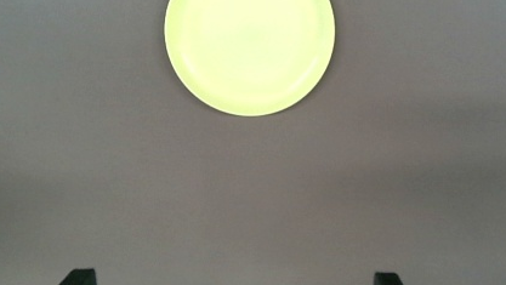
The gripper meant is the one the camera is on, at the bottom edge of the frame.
tcp to the yellow plate at (249, 30) along the approach axis, how far
Use cm. Leave out the unit. -> 37.6
